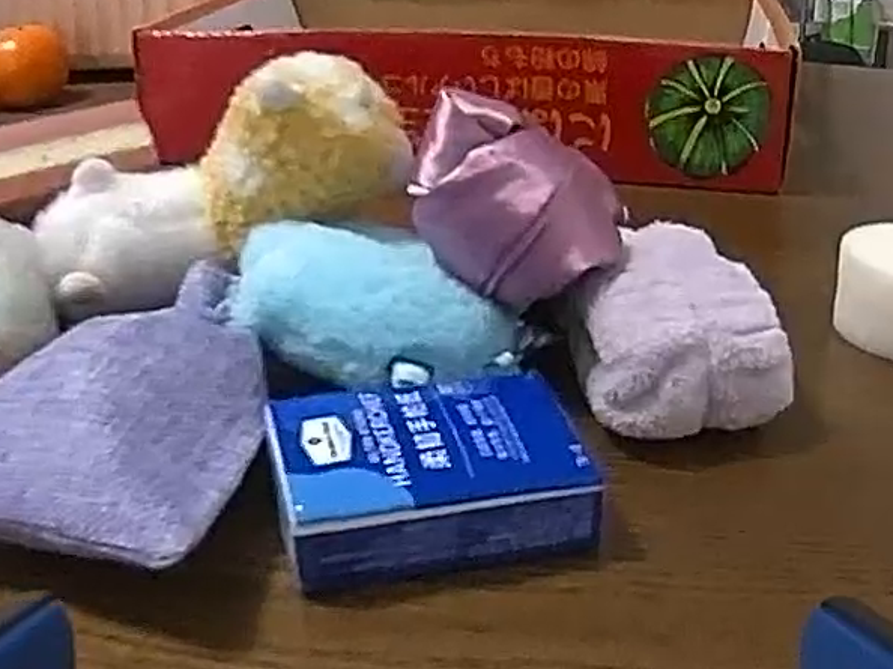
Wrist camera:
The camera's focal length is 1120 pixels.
Input: To centre the yellow plush toy in the photo, should the camera be panned left or right?
Output: left
Input: In pixel coordinates where y counts downward from the top row, which of the yellow plush toy or the blue plush has the smaller y value?
Output: the yellow plush toy
